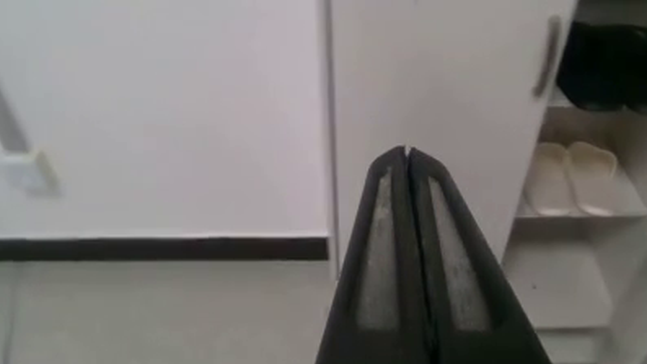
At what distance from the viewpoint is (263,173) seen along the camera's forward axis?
1150 mm

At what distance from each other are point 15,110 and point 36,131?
0.054m

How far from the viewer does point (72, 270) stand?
1.322m

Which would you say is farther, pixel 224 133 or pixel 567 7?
pixel 224 133

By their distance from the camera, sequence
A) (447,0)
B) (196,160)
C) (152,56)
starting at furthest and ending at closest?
(196,160) → (152,56) → (447,0)

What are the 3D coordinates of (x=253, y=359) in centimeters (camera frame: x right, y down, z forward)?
(-14.9, 38.2, 115.2)

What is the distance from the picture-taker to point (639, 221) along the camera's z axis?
3.021 ft

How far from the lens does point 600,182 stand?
0.926 m

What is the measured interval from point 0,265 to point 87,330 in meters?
0.314

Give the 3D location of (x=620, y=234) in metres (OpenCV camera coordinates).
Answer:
(0.574, 0.101, 0.989)

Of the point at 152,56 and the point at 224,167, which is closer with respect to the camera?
the point at 152,56

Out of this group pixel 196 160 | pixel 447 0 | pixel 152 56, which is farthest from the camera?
pixel 196 160

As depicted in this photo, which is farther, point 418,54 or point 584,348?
point 584,348

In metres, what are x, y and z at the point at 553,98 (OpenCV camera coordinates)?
(0.329, -0.119, 0.743)

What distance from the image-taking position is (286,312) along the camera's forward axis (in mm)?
1223

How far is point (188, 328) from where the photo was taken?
1.206 m

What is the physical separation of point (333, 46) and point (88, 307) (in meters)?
0.960

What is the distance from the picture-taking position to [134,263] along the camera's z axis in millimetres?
1328

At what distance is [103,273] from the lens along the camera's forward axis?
1.314 metres

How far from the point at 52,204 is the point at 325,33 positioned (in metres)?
0.911

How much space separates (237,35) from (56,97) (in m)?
0.377

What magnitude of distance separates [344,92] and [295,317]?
0.714 metres

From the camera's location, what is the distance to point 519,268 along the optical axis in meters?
1.087
